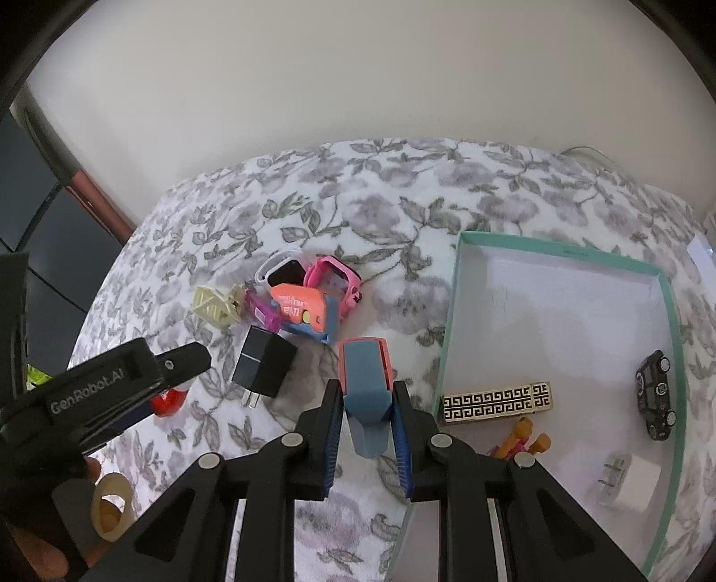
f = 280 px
Would you say the spot at pixel (x=223, y=271) is behind the spot at pixel (x=511, y=366), depth-wise, from the camera's view? Yes or no? yes
What's nearer the camera in this picture, the spot at pixel (x=477, y=128) or the spot at pixel (x=164, y=247)? the spot at pixel (x=477, y=128)
Find the depth of the spot at pixel (x=483, y=450). I need it in cm. Roughly is fine. approximately 17 centimetres
Checking: how far is the spot at pixel (x=555, y=462) from the spot at pixel (x=164, y=247), in cm? Roughly is fine. approximately 65 centimetres
Need depth of the spot at pixel (x=555, y=462) from the camera. I need it in cm. Roughly is fine. approximately 14 centimetres
How much distance lies between the spot at pixel (x=477, y=128) and the spot at pixel (x=483, y=450), point to point, in cm? Roughly is fine. approximately 44 centimetres
Not the pixel distance, the real one: how far is the spot at pixel (x=511, y=366) from the spot at pixel (x=223, y=271), in cm? Roughly is fine. approximately 34 centimetres
Please report the distance between the lens and the spot at pixel (x=371, y=403). I need it in cm. Roughly is fine. approximately 10 centimetres
